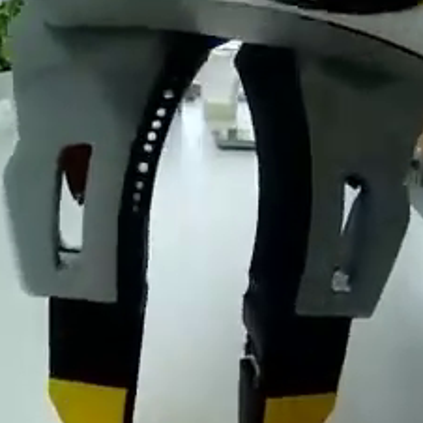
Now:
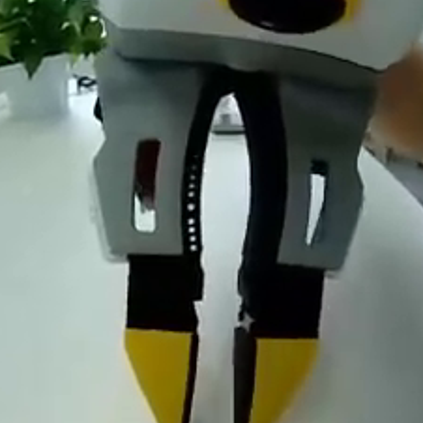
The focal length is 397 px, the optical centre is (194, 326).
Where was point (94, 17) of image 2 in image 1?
hidden
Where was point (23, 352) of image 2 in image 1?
[10, 380]
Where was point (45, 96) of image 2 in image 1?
hidden
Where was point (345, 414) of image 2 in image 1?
out of view
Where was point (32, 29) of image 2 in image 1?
hidden
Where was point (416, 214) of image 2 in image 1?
out of view
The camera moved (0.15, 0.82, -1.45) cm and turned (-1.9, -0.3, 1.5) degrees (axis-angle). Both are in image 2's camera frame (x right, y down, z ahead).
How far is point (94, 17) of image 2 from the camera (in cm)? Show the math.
Same point in image 1: hidden, so can't triangulate
Depth: about 57.6 cm
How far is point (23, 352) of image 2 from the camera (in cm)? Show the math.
Same point in image 1: (10, 380)
Lens distortion: too large to triangulate
Depth: about 18.0 cm
